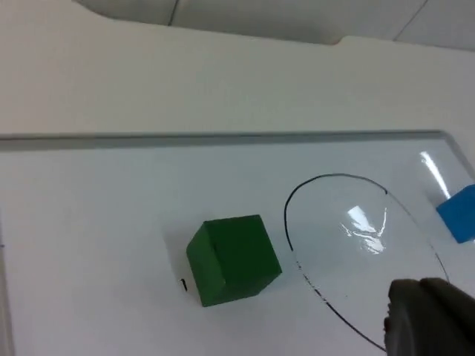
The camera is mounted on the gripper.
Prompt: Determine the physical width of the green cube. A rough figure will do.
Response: roughly 0.07 metres

